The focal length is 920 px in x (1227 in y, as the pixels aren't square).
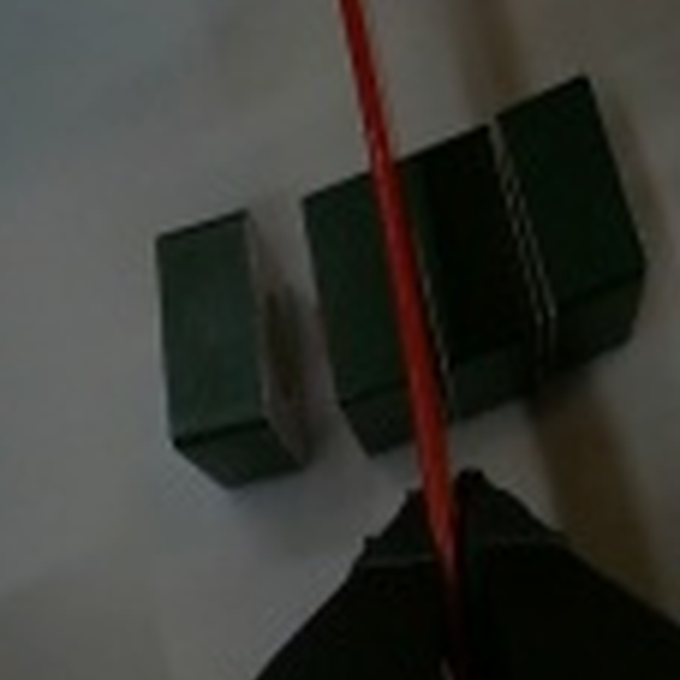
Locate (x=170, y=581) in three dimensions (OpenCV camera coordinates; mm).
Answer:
(-37, 40, 202)

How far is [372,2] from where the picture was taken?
0.222 metres

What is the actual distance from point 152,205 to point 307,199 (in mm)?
54

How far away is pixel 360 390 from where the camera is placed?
174 millimetres

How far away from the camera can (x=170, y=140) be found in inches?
8.86

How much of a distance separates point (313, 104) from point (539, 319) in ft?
0.250

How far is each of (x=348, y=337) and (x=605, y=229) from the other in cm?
5.0

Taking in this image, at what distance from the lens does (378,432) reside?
0.621 ft

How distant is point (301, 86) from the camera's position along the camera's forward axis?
0.726 feet

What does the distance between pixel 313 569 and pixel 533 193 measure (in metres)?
0.075

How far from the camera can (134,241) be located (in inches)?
8.71

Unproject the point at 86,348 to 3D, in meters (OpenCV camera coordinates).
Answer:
(-0.059, 0.002, 0.218)

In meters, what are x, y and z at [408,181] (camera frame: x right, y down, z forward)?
(0.013, -0.023, 0.179)

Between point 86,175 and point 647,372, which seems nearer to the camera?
point 647,372

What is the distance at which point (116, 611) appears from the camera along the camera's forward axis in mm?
203

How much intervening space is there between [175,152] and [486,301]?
0.090 meters

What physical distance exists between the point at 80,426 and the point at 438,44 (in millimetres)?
106

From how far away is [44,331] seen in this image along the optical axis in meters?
0.221

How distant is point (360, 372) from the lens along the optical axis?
17.4cm
